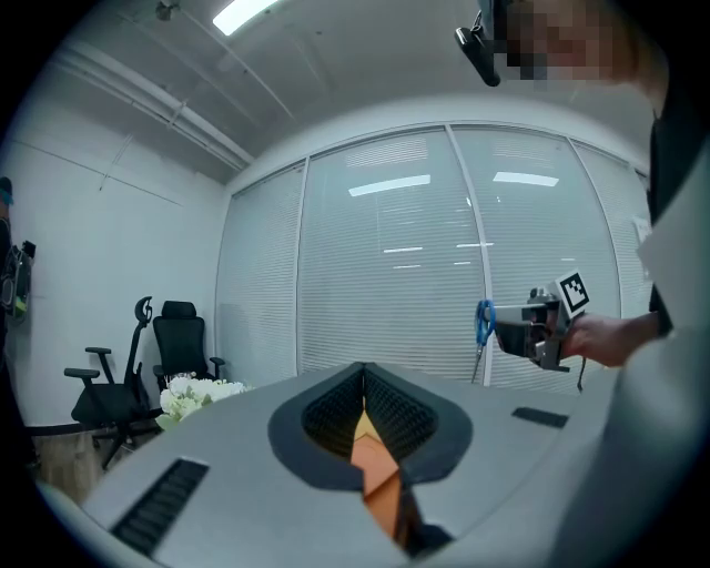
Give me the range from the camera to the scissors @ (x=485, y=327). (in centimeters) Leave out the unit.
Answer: 23.0
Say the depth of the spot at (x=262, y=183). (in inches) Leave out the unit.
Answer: 53.7
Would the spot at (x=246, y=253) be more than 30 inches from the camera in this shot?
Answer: yep
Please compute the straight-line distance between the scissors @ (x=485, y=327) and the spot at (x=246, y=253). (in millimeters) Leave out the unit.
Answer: 1598
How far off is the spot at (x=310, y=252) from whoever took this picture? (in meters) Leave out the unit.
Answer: 1.063
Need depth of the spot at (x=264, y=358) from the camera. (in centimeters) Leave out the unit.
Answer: 109.7
